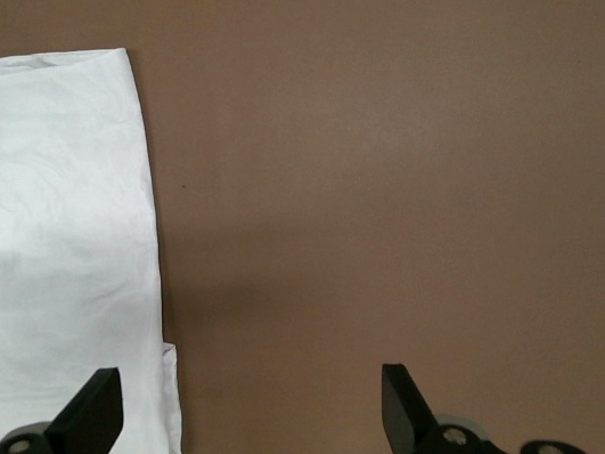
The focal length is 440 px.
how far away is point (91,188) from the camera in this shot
Roughly 59cm
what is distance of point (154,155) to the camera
Roughly 60cm
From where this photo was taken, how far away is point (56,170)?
Roughly 59cm
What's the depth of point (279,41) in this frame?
Roughly 57cm
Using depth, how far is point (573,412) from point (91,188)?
Roughly 73cm
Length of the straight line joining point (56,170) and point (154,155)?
Roughly 14cm
